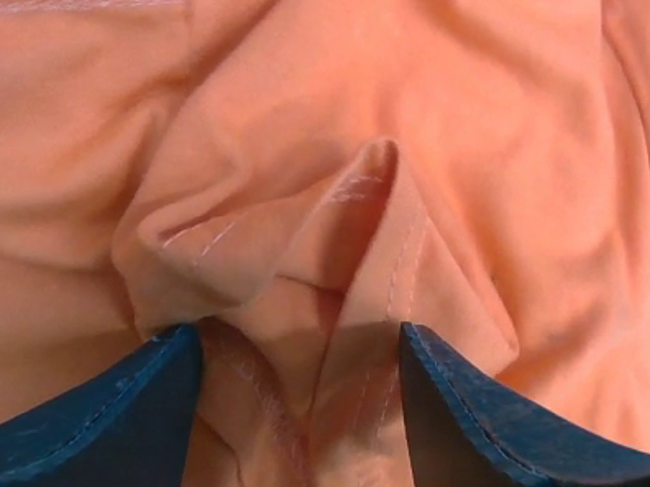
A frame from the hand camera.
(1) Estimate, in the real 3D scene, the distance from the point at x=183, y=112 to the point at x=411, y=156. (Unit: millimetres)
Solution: It's about 57 millimetres.
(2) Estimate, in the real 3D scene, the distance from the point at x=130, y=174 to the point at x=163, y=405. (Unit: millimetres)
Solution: It's about 52 millimetres.
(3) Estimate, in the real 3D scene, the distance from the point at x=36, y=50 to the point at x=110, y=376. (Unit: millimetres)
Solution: It's about 69 millimetres.
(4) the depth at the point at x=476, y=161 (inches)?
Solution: The depth is 6.8 inches.
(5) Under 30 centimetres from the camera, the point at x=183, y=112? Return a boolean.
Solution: true
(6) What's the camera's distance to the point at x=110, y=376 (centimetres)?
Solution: Close to 10.6 centimetres.
